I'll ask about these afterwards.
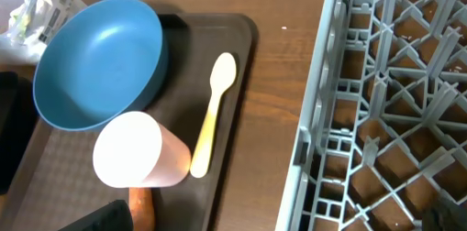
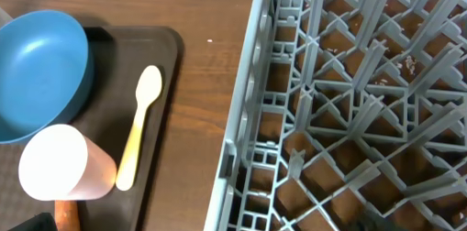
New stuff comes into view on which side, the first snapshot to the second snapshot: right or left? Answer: right
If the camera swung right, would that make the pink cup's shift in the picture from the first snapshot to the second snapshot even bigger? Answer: yes
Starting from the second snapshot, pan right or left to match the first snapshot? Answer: left
